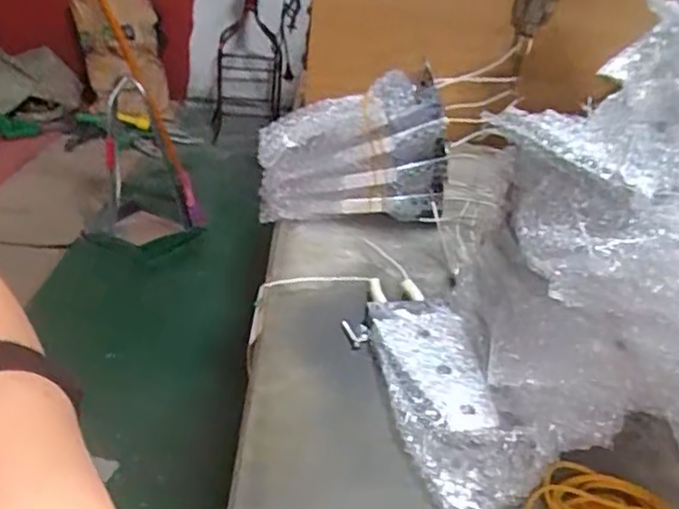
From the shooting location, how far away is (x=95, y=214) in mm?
2148

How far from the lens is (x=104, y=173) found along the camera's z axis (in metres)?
2.39

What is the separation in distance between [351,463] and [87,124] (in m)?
2.60

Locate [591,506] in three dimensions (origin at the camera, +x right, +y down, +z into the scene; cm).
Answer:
(12.2, 12.2, 31.6)

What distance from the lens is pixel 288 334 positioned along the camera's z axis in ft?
1.41

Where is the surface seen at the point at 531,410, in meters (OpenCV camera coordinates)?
(0.106, 0.086, 0.360)

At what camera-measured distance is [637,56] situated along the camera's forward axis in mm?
387

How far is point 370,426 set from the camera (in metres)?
0.36

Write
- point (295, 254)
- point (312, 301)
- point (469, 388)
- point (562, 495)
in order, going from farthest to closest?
point (295, 254) → point (312, 301) → point (469, 388) → point (562, 495)

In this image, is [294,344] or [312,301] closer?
[294,344]

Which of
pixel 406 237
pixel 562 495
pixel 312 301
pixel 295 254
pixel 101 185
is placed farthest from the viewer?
pixel 101 185

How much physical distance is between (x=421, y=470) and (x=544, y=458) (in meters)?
0.06

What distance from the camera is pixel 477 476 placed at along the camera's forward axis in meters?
0.32

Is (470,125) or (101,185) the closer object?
(470,125)

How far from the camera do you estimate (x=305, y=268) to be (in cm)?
50.3

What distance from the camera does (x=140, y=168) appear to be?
2431mm

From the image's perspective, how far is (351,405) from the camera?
0.37 m

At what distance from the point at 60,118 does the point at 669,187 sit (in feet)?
9.03

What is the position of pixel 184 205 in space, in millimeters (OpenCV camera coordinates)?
(-504, -161, 2134)

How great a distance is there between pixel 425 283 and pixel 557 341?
0.17 m

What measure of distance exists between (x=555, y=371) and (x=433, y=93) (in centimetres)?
27.7

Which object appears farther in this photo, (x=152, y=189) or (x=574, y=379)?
(x=152, y=189)

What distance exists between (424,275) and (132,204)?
2103mm
